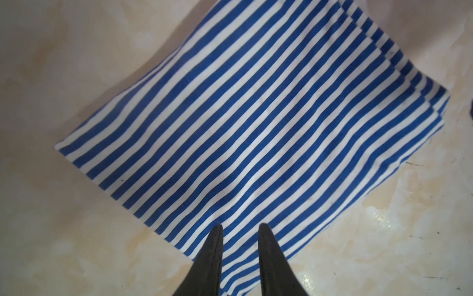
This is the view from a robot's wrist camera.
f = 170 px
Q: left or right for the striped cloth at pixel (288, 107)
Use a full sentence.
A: Relative to the gripper, the striped cloth at pixel (288, 107) is on the right.
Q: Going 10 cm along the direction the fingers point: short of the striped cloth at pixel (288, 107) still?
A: no
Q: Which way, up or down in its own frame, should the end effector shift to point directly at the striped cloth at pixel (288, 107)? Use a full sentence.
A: In the gripper's own frame, the vertical direction toward the striped cloth at pixel (288, 107) is up.
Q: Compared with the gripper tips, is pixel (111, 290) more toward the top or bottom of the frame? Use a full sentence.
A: Pixel (111, 290) is nearer the bottom of the frame than the gripper tips.
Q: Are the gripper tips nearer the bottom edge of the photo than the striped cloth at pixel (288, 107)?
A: Yes.
